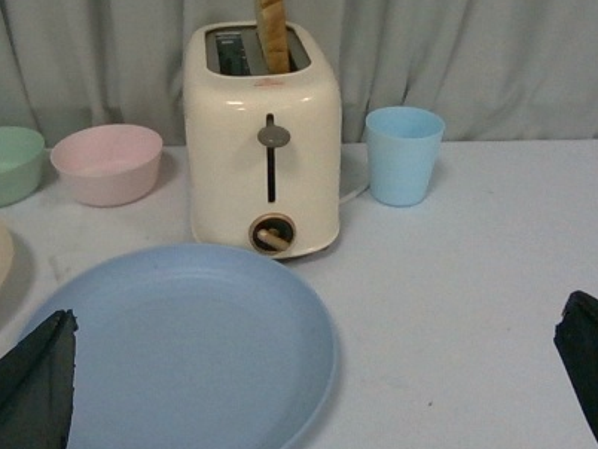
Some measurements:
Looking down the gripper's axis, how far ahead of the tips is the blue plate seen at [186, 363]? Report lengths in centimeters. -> roughly 22.5 cm
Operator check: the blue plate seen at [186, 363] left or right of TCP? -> left
